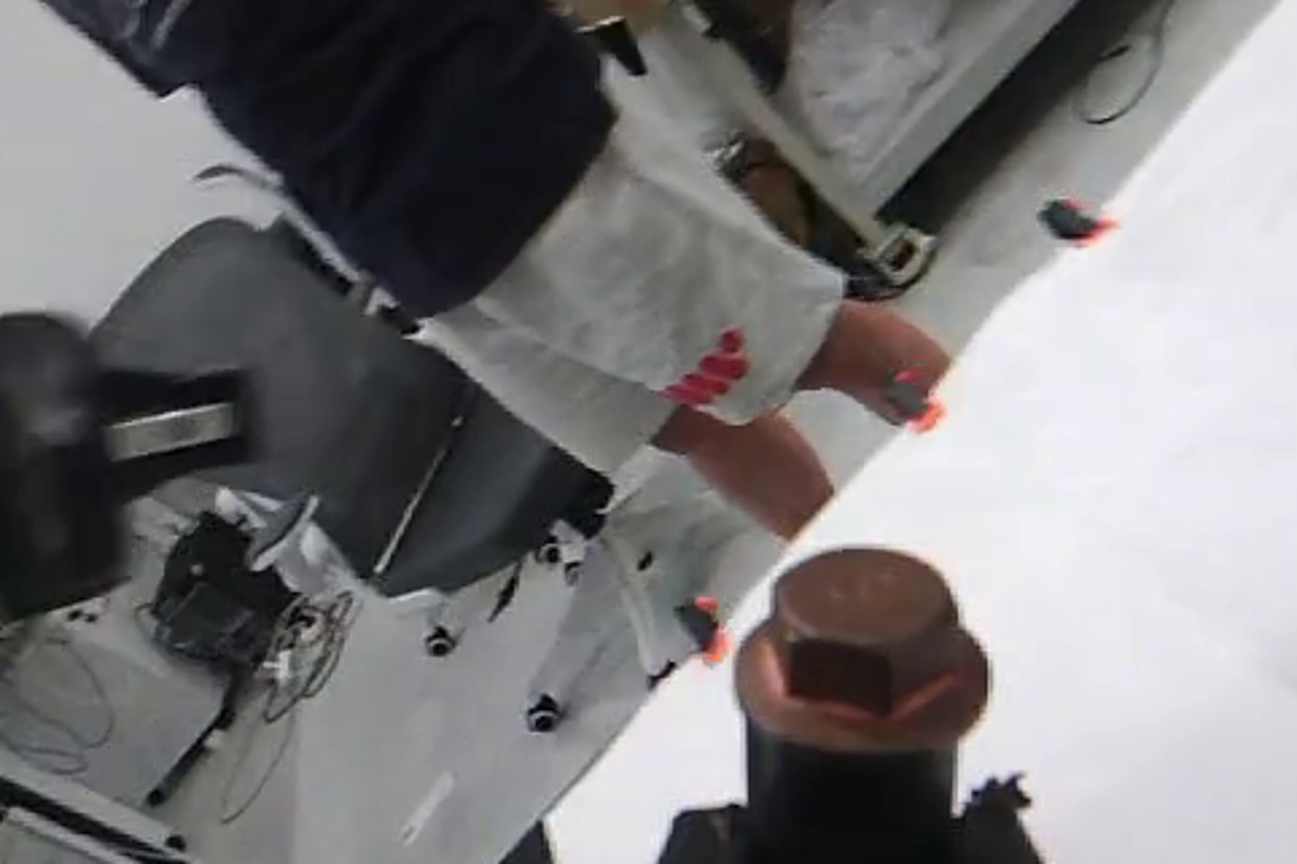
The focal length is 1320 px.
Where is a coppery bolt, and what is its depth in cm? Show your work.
Position in the image: (865, 620)
Edge pixels: (773, 632), (961, 632)
Span in pixels = 961 − 773 = 188 px
True span ≈ 1.4 cm
Depth = focal length × true span / span in pixels = 1320 × 1.4 / 188 = 9.8 cm
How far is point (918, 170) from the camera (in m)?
2.742
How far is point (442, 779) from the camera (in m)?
2.711
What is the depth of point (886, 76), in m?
2.549
